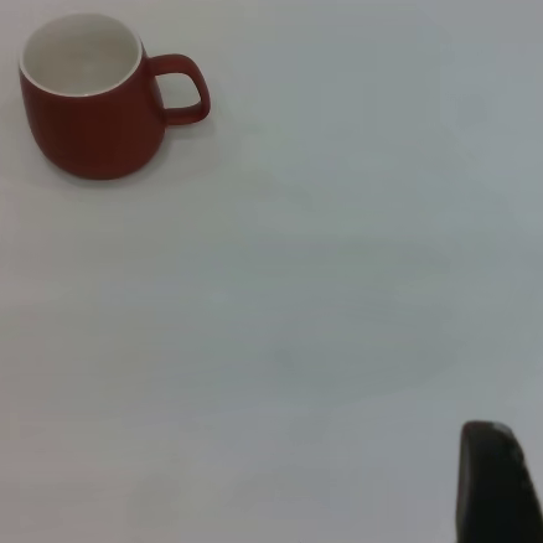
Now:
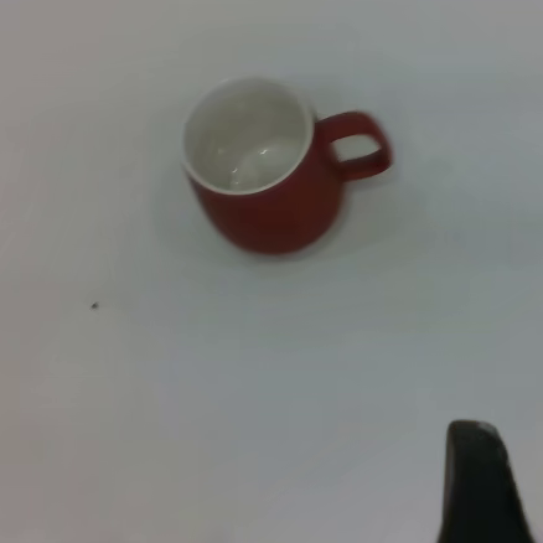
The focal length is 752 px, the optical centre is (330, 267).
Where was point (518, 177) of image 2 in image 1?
[313, 141]
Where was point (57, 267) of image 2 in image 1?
out of view
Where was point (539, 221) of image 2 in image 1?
[327, 174]
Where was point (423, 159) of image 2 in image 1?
[236, 121]
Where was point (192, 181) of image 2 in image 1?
[27, 88]
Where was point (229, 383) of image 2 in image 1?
[42, 284]
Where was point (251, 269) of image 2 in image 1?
[72, 193]
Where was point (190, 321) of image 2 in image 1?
[8, 231]
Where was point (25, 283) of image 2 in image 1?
out of view
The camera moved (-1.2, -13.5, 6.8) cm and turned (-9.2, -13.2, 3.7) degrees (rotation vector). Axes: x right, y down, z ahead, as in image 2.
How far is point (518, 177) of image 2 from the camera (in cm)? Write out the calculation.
Same point in image 1: (313, 141)
Lens distortion: small
With the camera's turn undone = (313, 141) rotated by (9.2, 13.2, -3.7) degrees = (479, 3)
Shift in y = 3 - 177 = -174 px
Pixels from centre = 3 - 267 = -264 px
Depth = (focal length * move down - pixels from centre * move ahead) / shift = (752 * (-13.5) - (-264) * 6.8) / (-174) = (-10152 - (-1795.2)) / (-174) = -8356.8 / (-174) = 48.0 cm
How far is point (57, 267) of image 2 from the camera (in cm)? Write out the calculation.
Same point in image 1: out of view, so can't triangulate
Depth by eye ≈ 51.3 cm
